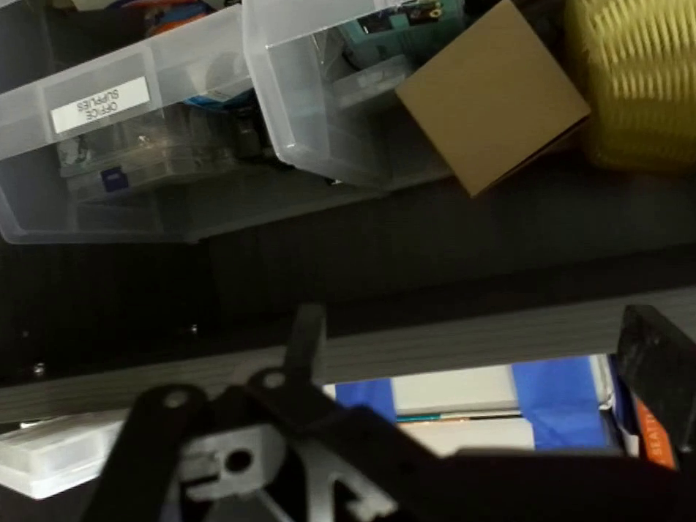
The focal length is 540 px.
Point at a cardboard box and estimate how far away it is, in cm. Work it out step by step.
Pixel: (495, 103)
Edge pixels: (432, 142), (550, 56)
Size in pixels = sqrt((550 - 432)^2 + (142 - 56)^2) = 146 px
Actual size: about 9.8 cm
Distance = focal length * actual size / size in pixels = 540 * 9.8 / 146 = 36.2 cm
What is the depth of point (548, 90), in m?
0.37
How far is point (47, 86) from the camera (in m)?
0.42
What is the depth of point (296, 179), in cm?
67.0
